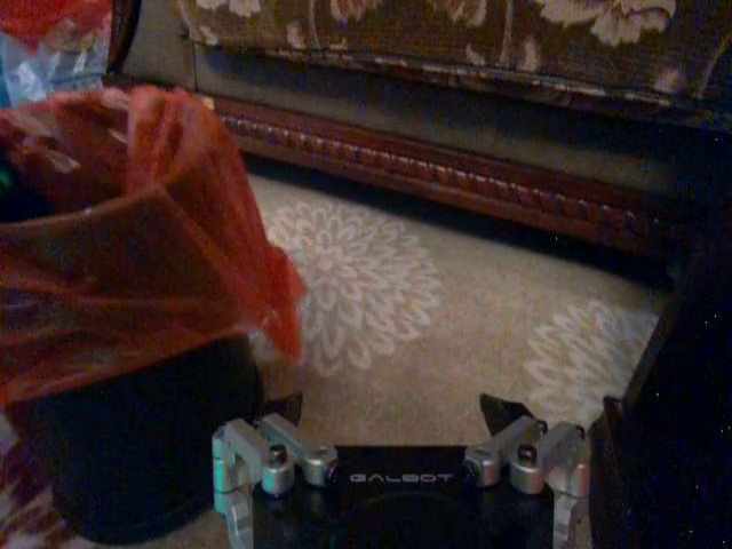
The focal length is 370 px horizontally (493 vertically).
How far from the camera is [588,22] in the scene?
0.52 m

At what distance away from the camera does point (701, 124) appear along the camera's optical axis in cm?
53.3

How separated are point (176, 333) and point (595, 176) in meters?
0.70

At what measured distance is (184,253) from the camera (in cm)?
28.7

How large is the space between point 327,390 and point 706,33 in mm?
618

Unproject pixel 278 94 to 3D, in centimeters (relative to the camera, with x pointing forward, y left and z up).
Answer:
(80.4, 19.9, 30.5)

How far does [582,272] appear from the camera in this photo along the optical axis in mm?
764

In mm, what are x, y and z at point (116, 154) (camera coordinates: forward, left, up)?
(399, 275, 103)

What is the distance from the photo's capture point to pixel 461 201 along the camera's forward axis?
2.467 ft

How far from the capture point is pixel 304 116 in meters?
0.81

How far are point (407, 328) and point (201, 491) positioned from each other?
35.2cm

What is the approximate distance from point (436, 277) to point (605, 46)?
378 millimetres

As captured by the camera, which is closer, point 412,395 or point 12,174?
point 12,174

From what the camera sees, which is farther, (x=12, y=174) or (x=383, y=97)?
(x=383, y=97)

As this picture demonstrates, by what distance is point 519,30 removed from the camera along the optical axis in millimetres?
546

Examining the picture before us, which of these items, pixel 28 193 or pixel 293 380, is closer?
pixel 28 193

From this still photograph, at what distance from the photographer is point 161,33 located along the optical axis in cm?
82.3

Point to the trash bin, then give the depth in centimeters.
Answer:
(138,459), 33.2 centimeters
